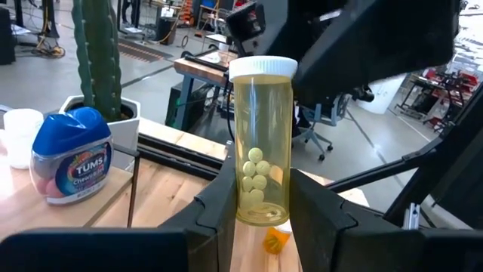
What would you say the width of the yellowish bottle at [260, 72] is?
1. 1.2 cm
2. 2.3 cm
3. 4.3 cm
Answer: 2
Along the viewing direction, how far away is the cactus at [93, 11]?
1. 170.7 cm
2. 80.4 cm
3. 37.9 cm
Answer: 3
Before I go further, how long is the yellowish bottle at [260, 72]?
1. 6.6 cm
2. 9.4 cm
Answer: 1
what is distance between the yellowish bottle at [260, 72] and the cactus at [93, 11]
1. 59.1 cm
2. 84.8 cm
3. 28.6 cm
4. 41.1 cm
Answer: 4
